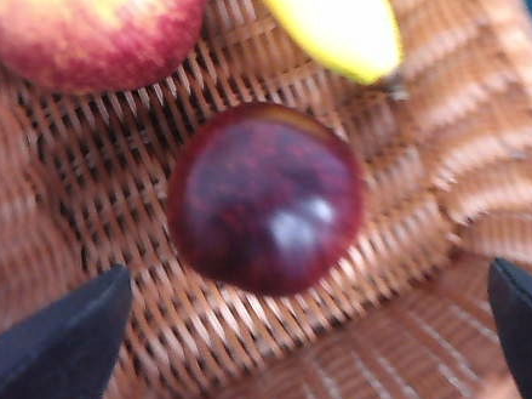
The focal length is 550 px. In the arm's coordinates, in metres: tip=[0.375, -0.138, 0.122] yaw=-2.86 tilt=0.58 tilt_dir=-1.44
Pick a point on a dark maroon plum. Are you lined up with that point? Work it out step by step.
Dark maroon plum: at (267, 186)
Spot straight below the gripper: (303, 274)
Error right in the image ≈ -0.011 m
Error up in the image ≈ 0.024 m
Image right, in the arm's axes = (cos(yaw), sin(yaw)) = (cos(-2.86), sin(-2.86)) = (-0.961, -0.278)
Image up, in the arm's axes = (-sin(yaw), cos(yaw)) = (0.278, -0.961)
Move = error right × image right + error up × image up = -0.011 × (-0.961, -0.278) + 0.024 × (0.278, -0.961) = (0.017, -0.020) m
Target = tip + move = (0.375, -0.138) + (0.017, -0.020) = (0.392, -0.158) m
Distance to move = √(0.017² + (-0.020)²) = 0.026 m
Lined up (within 0.02 m)? 0.026 ≥ 0.02, so no
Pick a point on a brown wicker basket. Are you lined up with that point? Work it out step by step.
Brown wicker basket: at (43, 186)
Spot straight below the gripper: (303, 274)
Error right in the image ≈ -0.089 m
Error up in the image ≈ 0.030 m
Image right, in the arm's axes = (cos(yaw), sin(yaw)) = (cos(-2.86), sin(-2.86)) = (-0.961, -0.278)
Image up, in the arm's axes = (-sin(yaw), cos(yaw)) = (0.278, -0.961)
Move = error right × image right + error up × image up = -0.089 × (-0.961, -0.278) + 0.030 × (0.278, -0.961) = (0.094, -0.004) m
Target = tip + move = (0.375, -0.138) + (0.094, -0.004) = (0.469, -0.142) m
Distance to move = √(0.094² + (-0.004)²) = 0.094 m
Lined up (within 0.02 m)? 0.094 ≥ 0.02, so no
